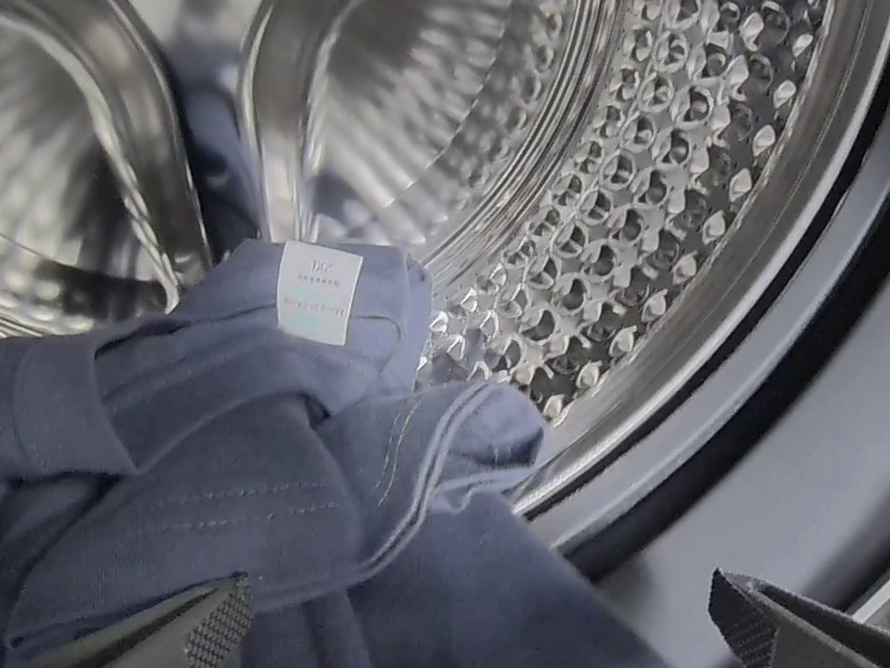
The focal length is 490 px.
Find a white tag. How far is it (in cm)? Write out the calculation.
Pixel: (317, 280)
Endpoints: (277, 285), (352, 301)
Apparent size = √((352 − 277)² + (301 − 285)²) = 77 px
True size ≈ 2.8 cm
Distance = focal length × true size / apparent size = 490 × 2.8 / 77 = 17.8 cm
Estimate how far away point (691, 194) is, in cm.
24.8
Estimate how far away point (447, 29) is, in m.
0.27
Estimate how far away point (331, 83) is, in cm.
23.1
